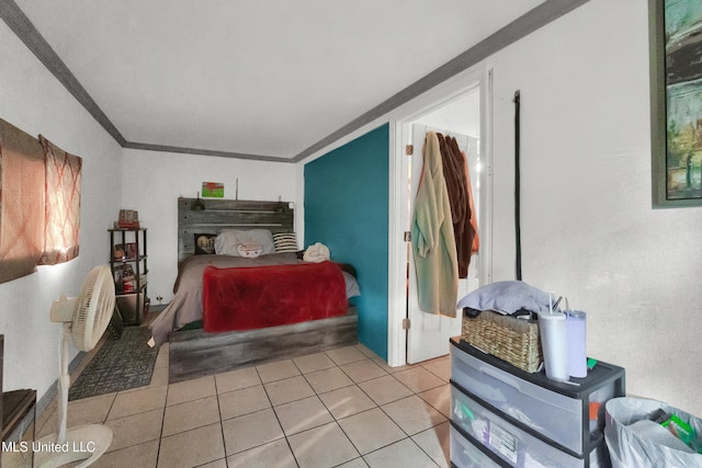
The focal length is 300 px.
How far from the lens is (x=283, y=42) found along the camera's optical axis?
1712 mm

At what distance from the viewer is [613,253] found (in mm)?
1174

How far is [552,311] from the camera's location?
107 centimetres

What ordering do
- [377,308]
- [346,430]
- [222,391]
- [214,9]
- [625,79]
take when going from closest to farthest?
1. [625,79]
2. [214,9]
3. [346,430]
4. [222,391]
5. [377,308]

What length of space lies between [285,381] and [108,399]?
3.82 ft

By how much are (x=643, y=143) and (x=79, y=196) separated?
3.41m

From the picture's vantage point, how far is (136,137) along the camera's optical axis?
3.60m

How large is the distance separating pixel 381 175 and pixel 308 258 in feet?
4.40

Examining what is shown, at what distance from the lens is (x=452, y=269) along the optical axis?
2.45m

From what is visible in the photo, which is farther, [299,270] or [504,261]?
[299,270]

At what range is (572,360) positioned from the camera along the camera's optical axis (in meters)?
1.03

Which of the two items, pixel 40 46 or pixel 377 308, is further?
pixel 377 308

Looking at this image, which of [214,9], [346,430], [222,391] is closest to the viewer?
[214,9]

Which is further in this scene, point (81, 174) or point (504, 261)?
point (81, 174)

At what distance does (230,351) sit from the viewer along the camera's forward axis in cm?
244

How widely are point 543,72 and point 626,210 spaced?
744 millimetres

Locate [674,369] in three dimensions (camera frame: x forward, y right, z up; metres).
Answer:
(1.02, 1.10, -0.46)

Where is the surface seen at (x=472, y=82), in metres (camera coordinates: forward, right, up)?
(1.79, 0.73, 0.91)

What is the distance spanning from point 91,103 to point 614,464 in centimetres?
382

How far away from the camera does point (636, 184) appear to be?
112 cm

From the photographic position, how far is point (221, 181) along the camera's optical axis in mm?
4336

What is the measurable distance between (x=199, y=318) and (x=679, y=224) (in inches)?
110

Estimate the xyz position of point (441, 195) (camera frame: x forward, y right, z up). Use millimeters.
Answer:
(2436, 737, 313)
